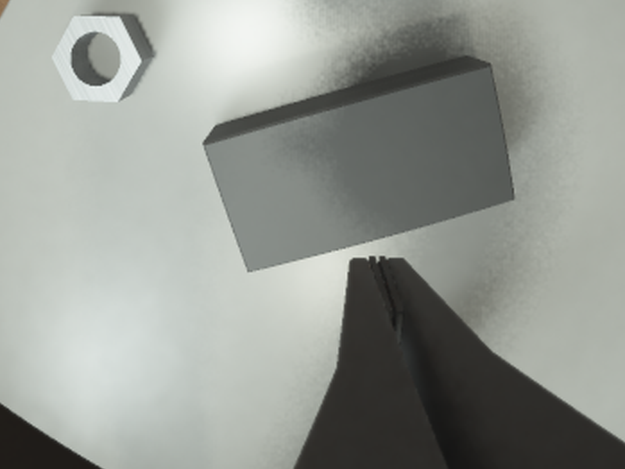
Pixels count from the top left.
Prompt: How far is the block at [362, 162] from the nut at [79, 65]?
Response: 0.138 metres.

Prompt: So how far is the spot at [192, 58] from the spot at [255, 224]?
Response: 0.083 metres.

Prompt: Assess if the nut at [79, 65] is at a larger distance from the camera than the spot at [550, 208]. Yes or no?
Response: No.

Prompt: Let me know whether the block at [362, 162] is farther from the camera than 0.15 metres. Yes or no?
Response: Yes.

